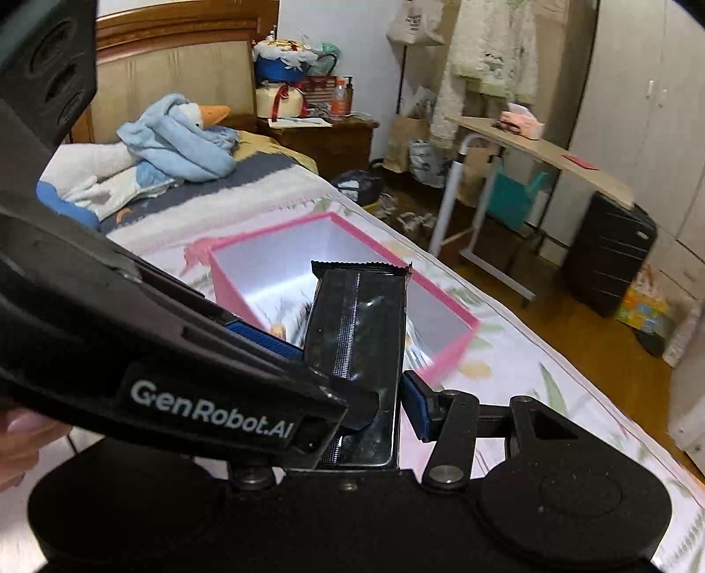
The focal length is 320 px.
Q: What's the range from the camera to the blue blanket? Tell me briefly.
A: Approximately 71.3 cm.
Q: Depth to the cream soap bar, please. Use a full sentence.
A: I don't see the cream soap bar anywhere in the frame.
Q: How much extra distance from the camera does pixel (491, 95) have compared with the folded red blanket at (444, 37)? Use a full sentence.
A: The camera can't see the folded red blanket from here.
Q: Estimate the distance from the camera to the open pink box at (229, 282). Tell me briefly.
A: 36.1 cm, roughly.
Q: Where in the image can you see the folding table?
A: (528, 146)
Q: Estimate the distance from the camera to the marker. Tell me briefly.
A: I can't tell, because I don't see any marker.
